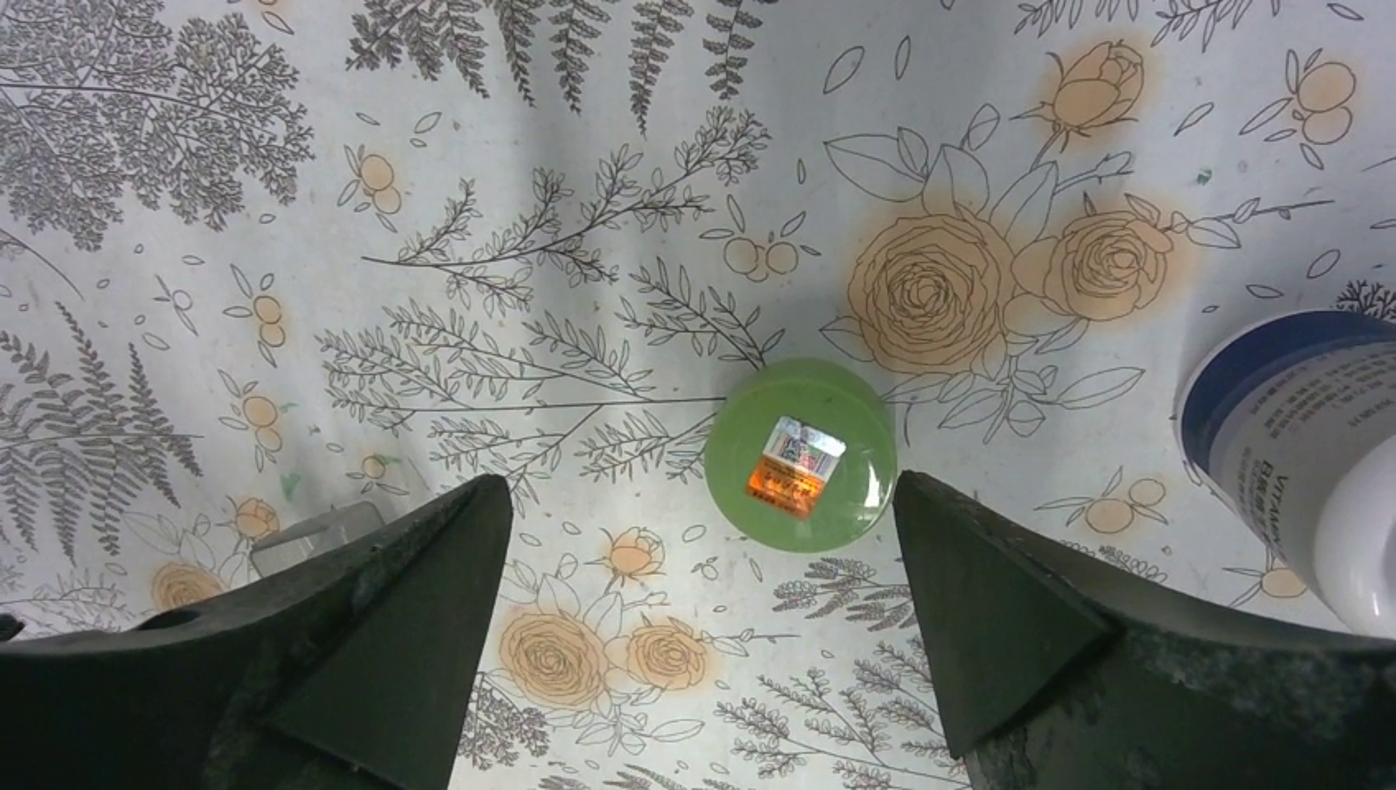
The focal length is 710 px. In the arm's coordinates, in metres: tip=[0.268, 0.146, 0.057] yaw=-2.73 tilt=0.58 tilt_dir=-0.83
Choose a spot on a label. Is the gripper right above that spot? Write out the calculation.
Label: pixel (792, 473)
Where the gripper would land: (732, 429)
Error right in the picture ≈ 0.016 m
Error up in the picture ≈ -0.010 m
Picture right, in the arm's axes = (cos(yaw), sin(yaw)) = (cos(-2.73), sin(-2.73)) = (-0.916, -0.400)
Picture up, in the arm's axes = (-sin(yaw), cos(yaw)) = (0.400, -0.916)
Move = error right · picture right + error up · picture up = 0.016 · (-0.916, -0.400) + (-0.010) · (0.400, -0.916) = (-0.019, 0.003) m
Target = tip + move = (0.268, 0.146) + (-0.019, 0.003) = (0.249, 0.149) m
Distance to move = √((-0.019)² + 0.003²) = 0.019 m
Lined up (within 0.02 m)? 0.019 < 0.02, so yes
